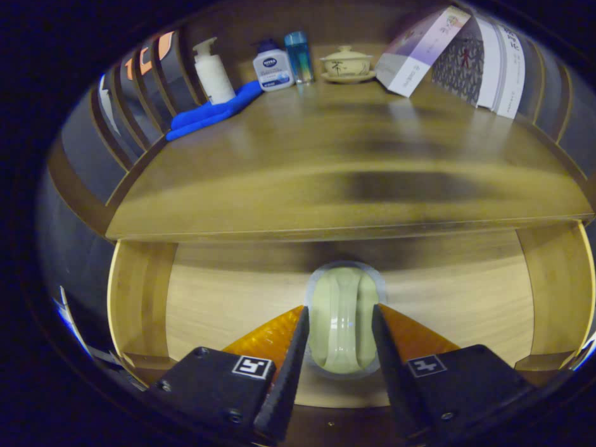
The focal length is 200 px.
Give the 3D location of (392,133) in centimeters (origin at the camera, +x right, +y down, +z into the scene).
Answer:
(6.5, -7.8, 12.5)

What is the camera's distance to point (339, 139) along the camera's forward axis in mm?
132

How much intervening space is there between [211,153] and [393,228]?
0.174 metres

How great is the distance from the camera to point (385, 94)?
185mm

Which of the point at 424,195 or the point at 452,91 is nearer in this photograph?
the point at 424,195

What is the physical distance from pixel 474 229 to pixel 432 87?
1.010 ft

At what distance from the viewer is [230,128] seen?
20.3 centimetres

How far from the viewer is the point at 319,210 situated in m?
0.097

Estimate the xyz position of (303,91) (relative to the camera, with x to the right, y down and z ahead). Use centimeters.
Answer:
(-0.5, -22.5, 24.3)

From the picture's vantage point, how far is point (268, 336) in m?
0.090

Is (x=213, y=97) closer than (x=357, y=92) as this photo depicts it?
No

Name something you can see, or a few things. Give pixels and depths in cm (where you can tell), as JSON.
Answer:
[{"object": "drawer", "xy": [141, 294]}, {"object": "saucer", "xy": [349, 80], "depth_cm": 22.4}, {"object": "white pump bottle", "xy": [212, 71]}, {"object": "wooden countertop", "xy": [341, 168], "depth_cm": 11.2}, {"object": "blue cloth", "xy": [212, 112], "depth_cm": 23.2}, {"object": "clear blue bottle", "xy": [298, 56]}]

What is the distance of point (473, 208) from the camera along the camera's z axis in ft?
0.240

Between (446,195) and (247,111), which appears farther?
(247,111)

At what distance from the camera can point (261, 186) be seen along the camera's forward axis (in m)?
0.119

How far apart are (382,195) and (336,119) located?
10.7 cm

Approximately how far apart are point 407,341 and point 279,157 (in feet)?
0.478

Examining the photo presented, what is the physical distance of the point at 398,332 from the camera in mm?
79
